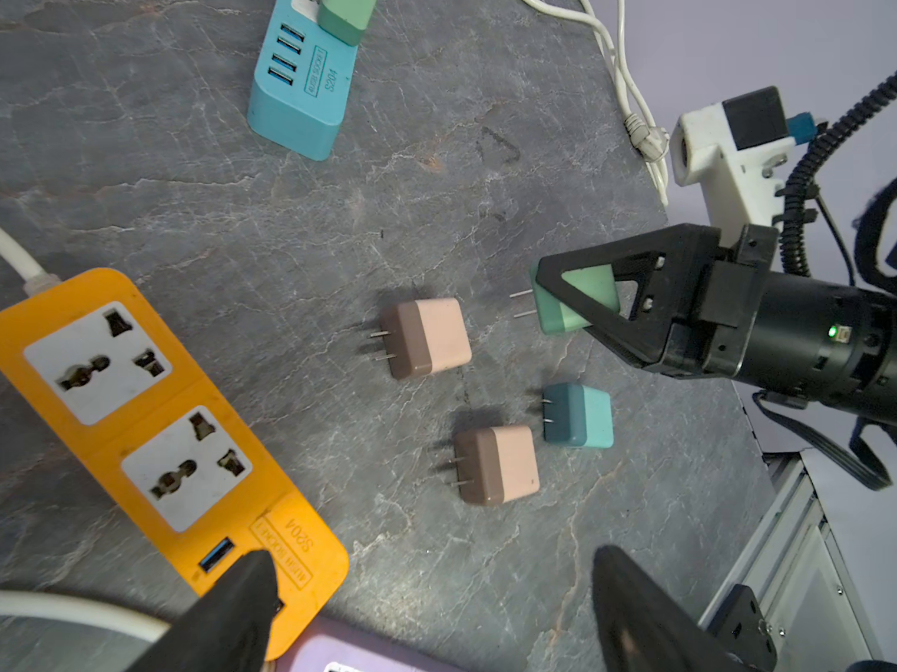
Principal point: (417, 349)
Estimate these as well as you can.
With axes x forward, y right, z down, give the vector in centimeters that goes from the camera to the orange two-socket power strip. -> (15.4, -10.8, 2.9)
What is the position of the pink-and-brown plug expressed in the camera frame? Axes: x forward, y right, z down. Answer in centimeters. -> (22.9, 0.1, -0.5)
